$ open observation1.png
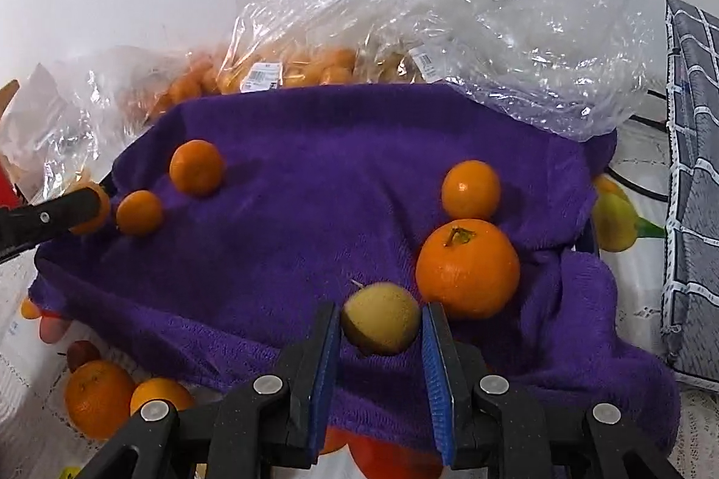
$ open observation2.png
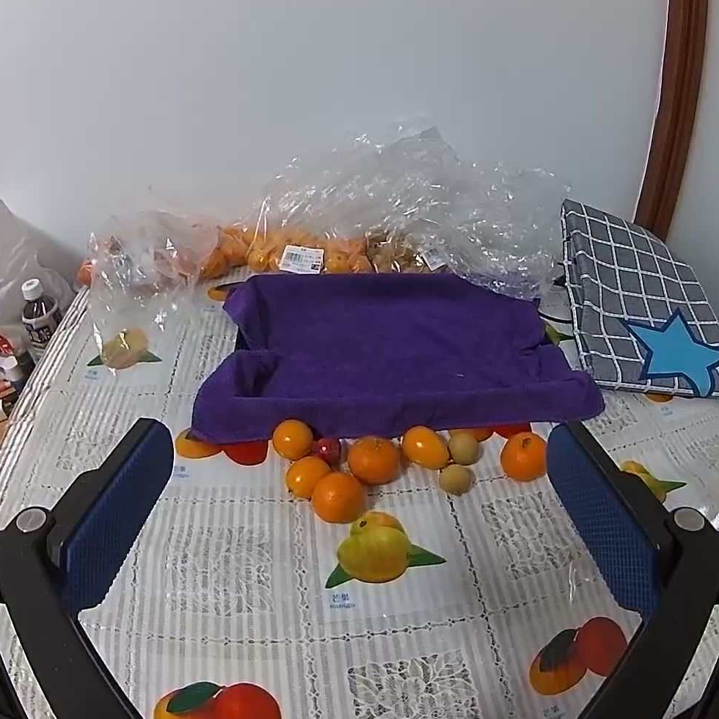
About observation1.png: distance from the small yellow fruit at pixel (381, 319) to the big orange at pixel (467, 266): 5 cm
